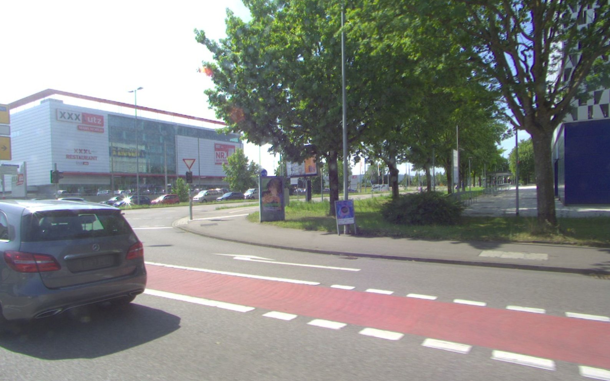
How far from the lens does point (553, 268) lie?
813cm

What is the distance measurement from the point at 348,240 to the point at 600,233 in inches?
299

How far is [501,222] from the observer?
15888 millimetres

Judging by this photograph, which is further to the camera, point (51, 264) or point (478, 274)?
point (478, 274)

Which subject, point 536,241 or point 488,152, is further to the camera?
point 488,152

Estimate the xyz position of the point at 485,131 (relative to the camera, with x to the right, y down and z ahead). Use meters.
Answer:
(25.34, -7.97, 53.44)

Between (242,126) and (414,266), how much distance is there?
14263 millimetres

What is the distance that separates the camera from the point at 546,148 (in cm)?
1140

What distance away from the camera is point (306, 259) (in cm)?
1006

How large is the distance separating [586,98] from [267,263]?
38.2ft

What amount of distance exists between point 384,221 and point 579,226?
7.55 meters

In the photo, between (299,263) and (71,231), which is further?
(299,263)

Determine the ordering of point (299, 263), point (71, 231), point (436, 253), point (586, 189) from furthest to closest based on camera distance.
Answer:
point (586, 189) → point (436, 253) → point (299, 263) → point (71, 231)

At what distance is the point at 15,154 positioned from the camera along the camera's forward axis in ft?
65.4

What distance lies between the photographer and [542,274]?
788 centimetres

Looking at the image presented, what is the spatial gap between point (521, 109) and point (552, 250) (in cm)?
424

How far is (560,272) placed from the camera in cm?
807

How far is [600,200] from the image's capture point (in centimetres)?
2185

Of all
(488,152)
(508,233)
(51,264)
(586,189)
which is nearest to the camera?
(51,264)

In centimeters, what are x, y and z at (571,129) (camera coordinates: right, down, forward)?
(1581, -351, 2260)

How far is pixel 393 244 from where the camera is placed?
38.7 ft

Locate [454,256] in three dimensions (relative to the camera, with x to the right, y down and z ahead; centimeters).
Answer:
(387, 165, 974)

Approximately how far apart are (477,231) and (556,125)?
416 cm
